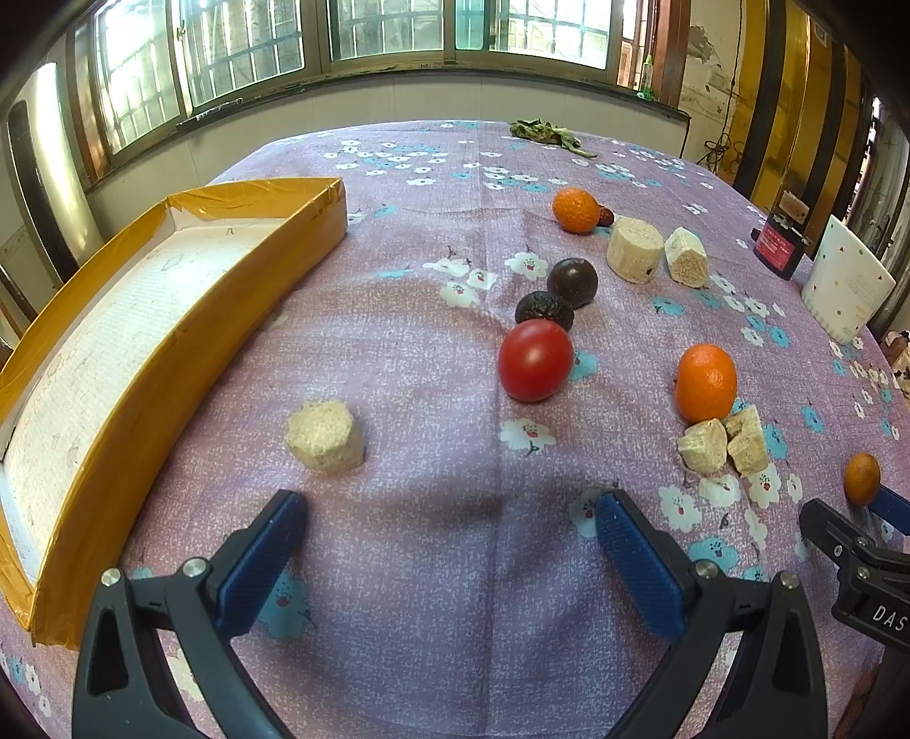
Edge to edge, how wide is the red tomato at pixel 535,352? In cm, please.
Close to 2.9 cm.
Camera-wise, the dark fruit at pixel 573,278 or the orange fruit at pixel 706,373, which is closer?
The closer one is the orange fruit.
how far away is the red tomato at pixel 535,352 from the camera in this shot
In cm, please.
I'd say 12.2 cm.
